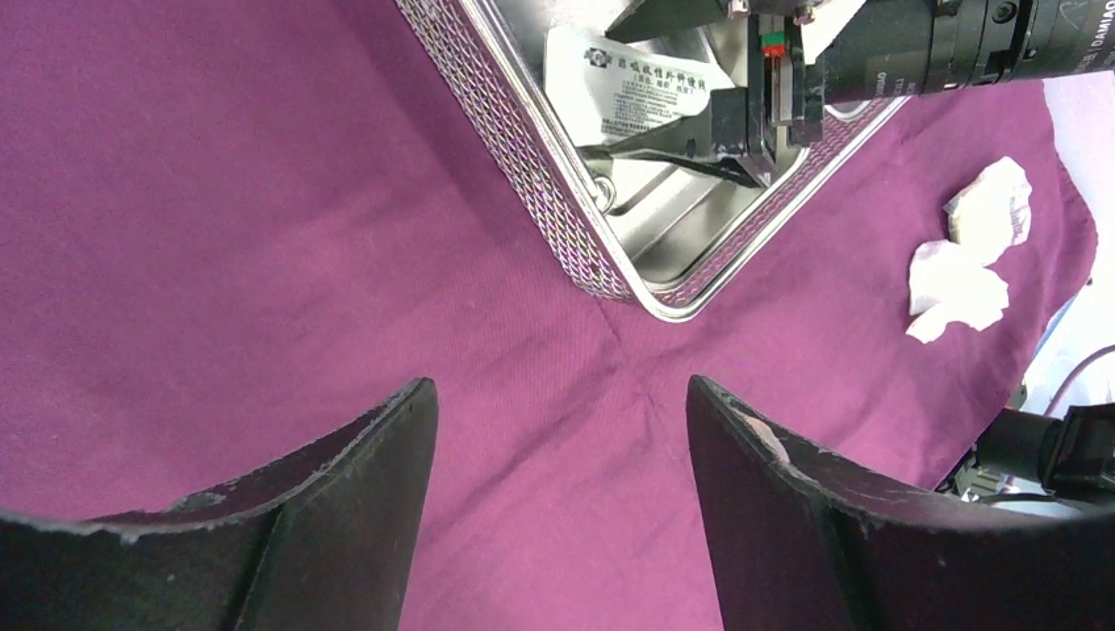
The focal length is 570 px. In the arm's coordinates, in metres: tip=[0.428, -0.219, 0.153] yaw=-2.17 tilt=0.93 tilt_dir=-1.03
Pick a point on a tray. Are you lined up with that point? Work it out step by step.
Tray: pixel (652, 229)
Where the gripper would land, going straight down: (421, 340)
Gap right in the image ≈ 0.134 m
Gap up in the image ≈ 0.056 m
Image right, in the arm's axes = (cos(yaw), sin(yaw)) = (cos(-2.17), sin(-2.17)) = (-0.564, -0.826)
Image up, in the arm's axes = (-sin(yaw), cos(yaw)) = (0.826, -0.564)
Move = gap right × image right + gap up × image up = 0.134 × (-0.564, -0.826) + 0.056 × (0.826, -0.564) = (-0.029, -0.142) m
New position = tip + move = (0.428, -0.219) + (-0.029, -0.142) = (0.399, -0.361) m
Distance to move = √((-0.029)² + (-0.142)²) = 0.145 m
Lined up (within 0.02 m)? 0.145 ≥ 0.02, so no
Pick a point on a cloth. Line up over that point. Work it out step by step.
Cloth: pixel (276, 253)
Where the gripper would land, going straight down: (421, 340)
Gap right in the image ≈ -0.060 m
Gap up in the image ≈ 0.040 m
Image right, in the arm's axes = (cos(yaw), sin(yaw)) = (cos(-2.17), sin(-2.17)) = (-0.564, -0.826)
Image up, in the arm's axes = (-sin(yaw), cos(yaw)) = (0.826, -0.564)
Move = gap right × image right + gap up × image up = -0.060 × (-0.564, -0.826) + 0.040 × (0.826, -0.564) = (0.067, 0.027) m
New position = tip + move = (0.428, -0.219) + (0.067, 0.027) = (0.495, -0.192) m
Distance to move = √(0.067² + 0.027²) = 0.072 m
Lined up before moving (within 0.02 m)? 0.072 ≥ 0.02, so no
